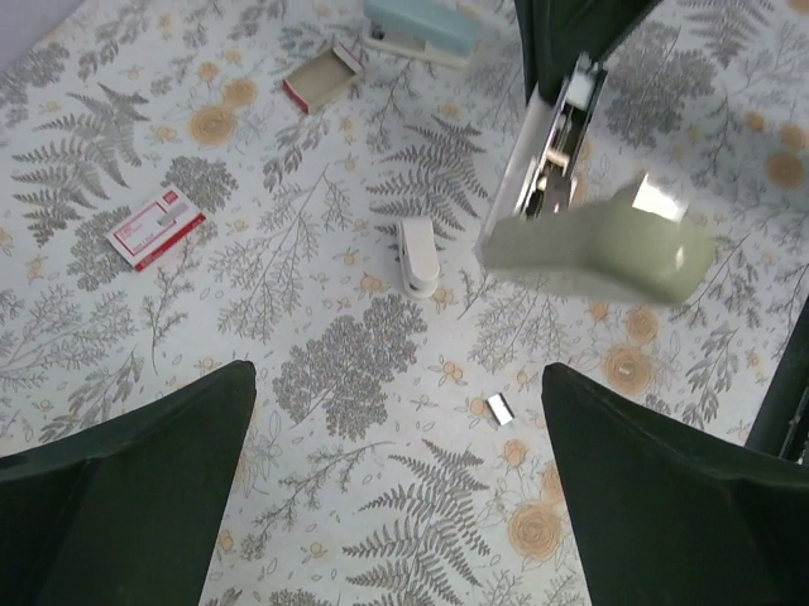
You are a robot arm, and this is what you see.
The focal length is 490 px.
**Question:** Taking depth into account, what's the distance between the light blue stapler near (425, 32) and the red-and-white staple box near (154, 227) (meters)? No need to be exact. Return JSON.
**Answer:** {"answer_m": 0.28}

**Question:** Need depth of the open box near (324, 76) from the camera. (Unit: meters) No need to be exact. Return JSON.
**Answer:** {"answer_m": 0.45}

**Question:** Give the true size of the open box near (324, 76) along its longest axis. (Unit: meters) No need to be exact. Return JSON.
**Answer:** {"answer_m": 0.07}

